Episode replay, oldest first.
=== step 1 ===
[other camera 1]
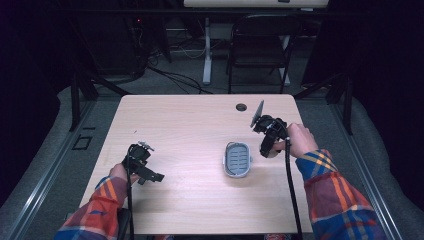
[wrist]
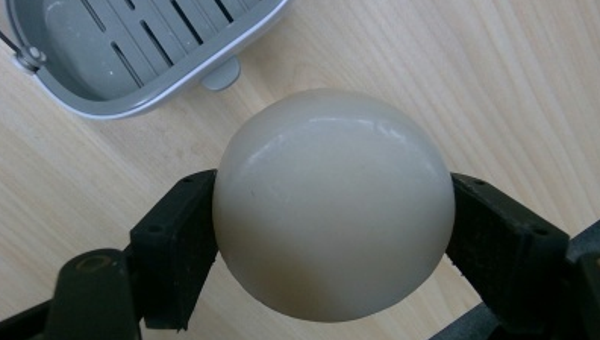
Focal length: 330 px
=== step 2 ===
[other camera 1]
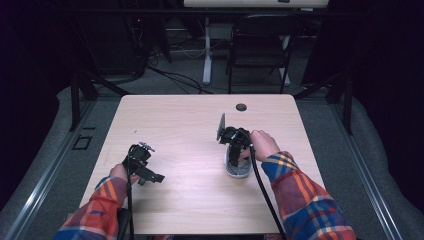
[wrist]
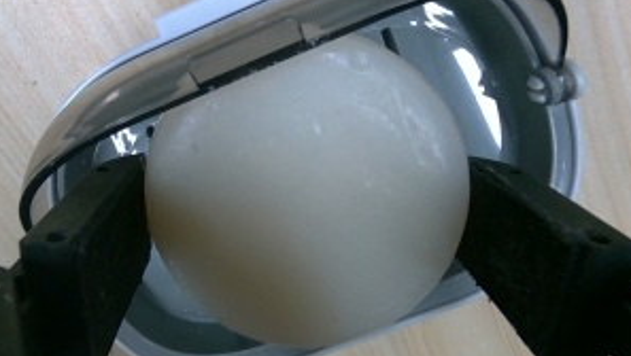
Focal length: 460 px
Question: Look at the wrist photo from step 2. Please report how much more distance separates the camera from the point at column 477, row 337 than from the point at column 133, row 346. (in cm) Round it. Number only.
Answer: 9

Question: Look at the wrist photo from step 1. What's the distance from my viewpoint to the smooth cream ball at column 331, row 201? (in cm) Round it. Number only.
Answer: 7

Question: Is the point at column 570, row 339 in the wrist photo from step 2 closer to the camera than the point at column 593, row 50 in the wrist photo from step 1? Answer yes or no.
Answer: yes

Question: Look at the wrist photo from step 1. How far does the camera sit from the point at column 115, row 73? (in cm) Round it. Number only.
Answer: 15

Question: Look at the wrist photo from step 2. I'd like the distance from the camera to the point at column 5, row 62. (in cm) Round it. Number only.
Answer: 13

